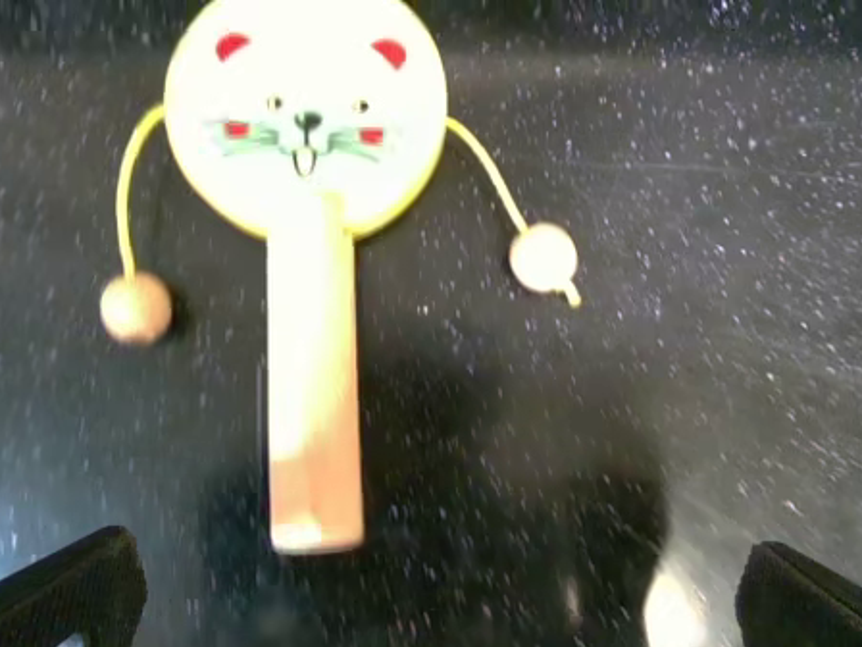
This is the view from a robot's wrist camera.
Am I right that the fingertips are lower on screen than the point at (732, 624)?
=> No.
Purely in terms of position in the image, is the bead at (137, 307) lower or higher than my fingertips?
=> In the image, the bead at (137, 307) appears higher than the fingertips.
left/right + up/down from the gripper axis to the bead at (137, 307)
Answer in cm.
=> Aligning the claw with the bead at (137, 307) in the tool frame takes 5.3 centimetres to the left and 2.9 centimetres up.
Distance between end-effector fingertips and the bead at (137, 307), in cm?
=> About 6.6 centimetres.
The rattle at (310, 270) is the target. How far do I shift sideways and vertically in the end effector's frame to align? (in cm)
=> Shift 2.1 centimetres to the left and 3.9 centimetres up.
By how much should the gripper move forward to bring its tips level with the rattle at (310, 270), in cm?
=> The rattle at (310, 270): 2.0 centimetres.
